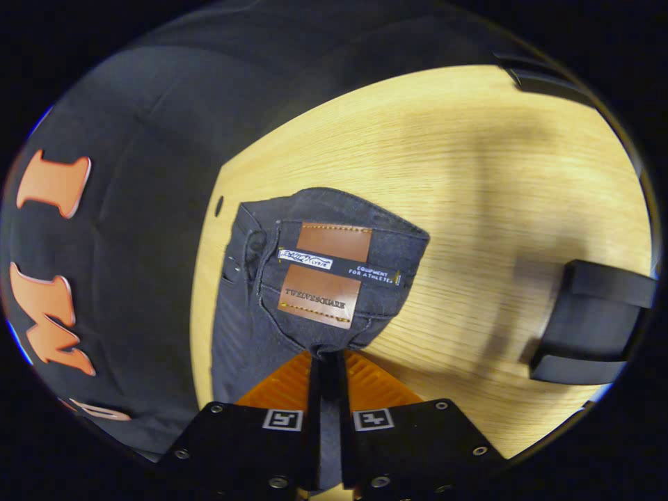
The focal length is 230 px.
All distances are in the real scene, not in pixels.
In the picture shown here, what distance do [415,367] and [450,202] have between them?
10.6 cm

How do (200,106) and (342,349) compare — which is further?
(200,106)

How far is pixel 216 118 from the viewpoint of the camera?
481 millimetres

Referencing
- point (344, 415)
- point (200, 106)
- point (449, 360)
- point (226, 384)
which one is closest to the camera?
point (344, 415)

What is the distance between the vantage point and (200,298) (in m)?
0.46

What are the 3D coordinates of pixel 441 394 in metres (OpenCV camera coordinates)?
(0.061, 0.089, 0.089)

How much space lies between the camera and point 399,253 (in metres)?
0.12

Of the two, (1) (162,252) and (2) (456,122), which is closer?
(2) (456,122)

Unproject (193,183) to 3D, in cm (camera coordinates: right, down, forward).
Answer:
(-39.8, -22.3, 52.1)

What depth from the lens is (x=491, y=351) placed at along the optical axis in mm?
78

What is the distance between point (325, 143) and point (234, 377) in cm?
34.5

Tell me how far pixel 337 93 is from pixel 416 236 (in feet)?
2.24

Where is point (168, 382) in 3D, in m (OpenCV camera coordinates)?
(-0.536, 0.489, 0.450)

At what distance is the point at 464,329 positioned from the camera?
0.09 meters

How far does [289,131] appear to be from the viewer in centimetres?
26.4

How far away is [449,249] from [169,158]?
2.235ft

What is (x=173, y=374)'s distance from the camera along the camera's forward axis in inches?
18.59

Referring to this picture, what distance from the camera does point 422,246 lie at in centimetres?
11.7

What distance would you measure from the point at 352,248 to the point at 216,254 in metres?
0.35

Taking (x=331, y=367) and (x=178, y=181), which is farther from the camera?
(x=178, y=181)

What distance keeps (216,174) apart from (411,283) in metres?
0.66

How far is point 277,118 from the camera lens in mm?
552

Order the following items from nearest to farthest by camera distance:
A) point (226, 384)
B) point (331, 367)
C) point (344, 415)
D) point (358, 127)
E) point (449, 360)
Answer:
point (344, 415) → point (449, 360) → point (331, 367) → point (358, 127) → point (226, 384)
